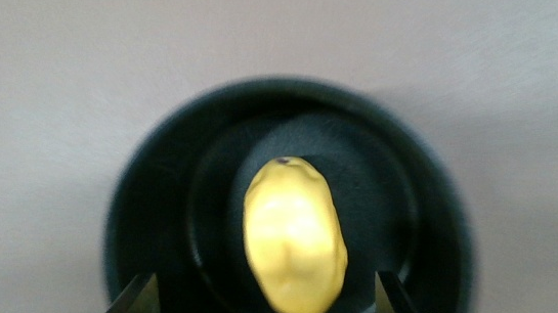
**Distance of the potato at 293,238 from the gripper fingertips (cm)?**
3.5 centimeters.

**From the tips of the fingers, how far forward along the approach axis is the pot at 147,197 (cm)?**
It's 4.7 centimeters.

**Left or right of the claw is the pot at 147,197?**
Left for the pot at 147,197.

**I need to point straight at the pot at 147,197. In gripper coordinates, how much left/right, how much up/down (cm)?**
Go 6.5 centimeters left and 2.3 centimeters up.

